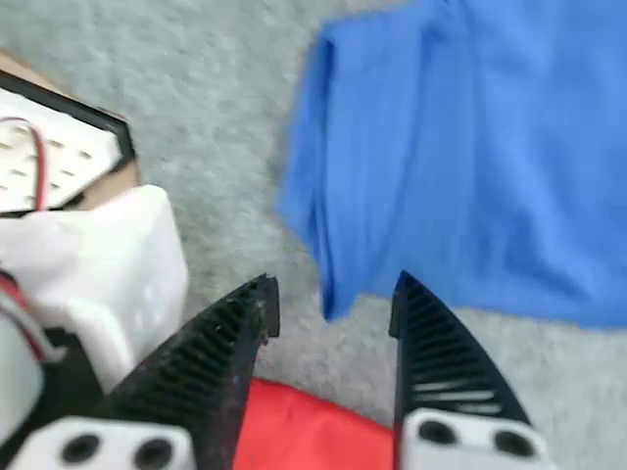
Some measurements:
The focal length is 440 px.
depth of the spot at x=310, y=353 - 232 millimetres
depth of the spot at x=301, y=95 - 173 millimetres
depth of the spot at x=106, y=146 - 163 millimetres
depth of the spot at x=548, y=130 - 192 millimetres
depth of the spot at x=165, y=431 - 75 millimetres
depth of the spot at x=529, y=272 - 217 millimetres
